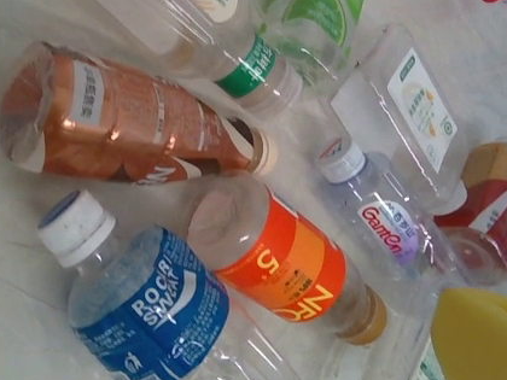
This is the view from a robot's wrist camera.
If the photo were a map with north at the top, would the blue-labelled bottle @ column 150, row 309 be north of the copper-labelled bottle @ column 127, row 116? no
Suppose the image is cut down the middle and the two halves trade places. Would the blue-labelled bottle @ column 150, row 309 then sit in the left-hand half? no
